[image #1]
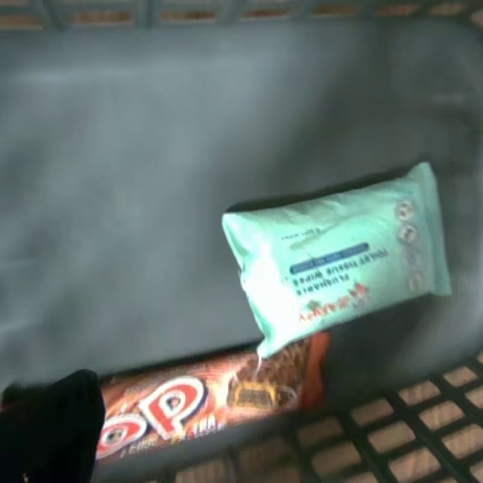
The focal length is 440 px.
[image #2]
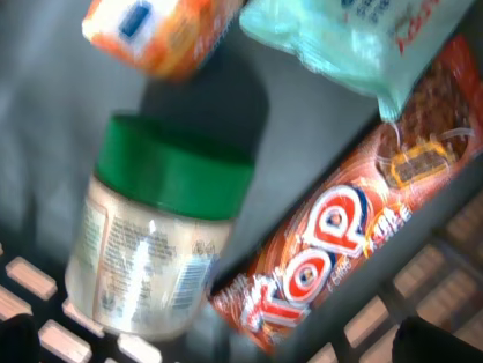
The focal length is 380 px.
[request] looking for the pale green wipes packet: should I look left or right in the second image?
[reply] right
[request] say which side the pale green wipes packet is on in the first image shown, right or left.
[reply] right
